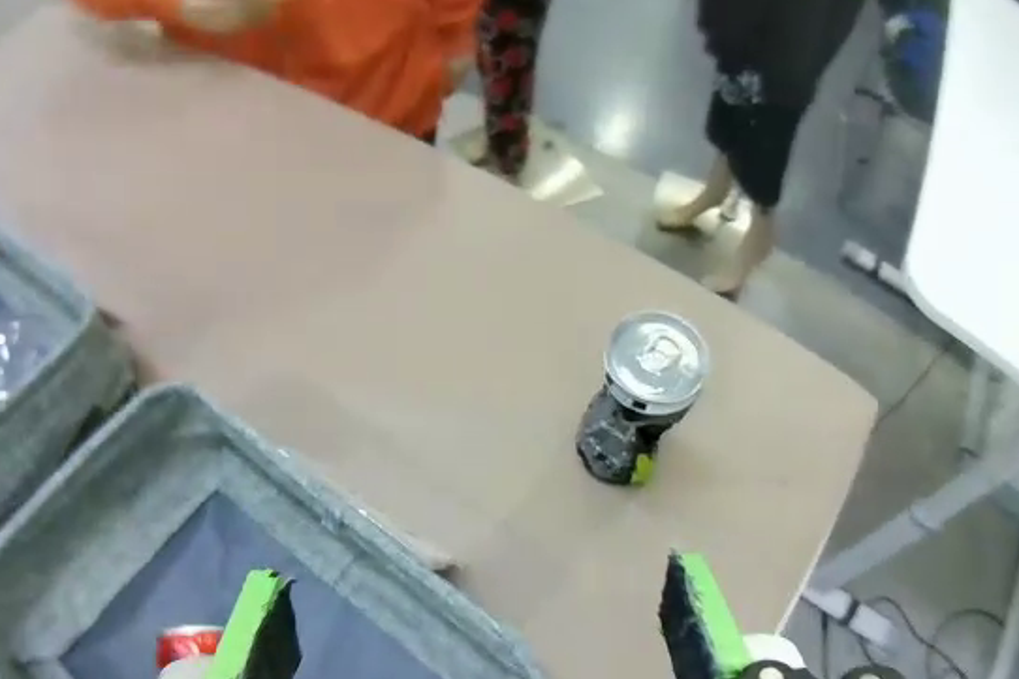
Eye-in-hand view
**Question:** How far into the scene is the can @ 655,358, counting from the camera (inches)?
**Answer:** 13.0 in.

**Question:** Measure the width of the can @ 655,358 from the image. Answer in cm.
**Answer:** 4.4 cm.

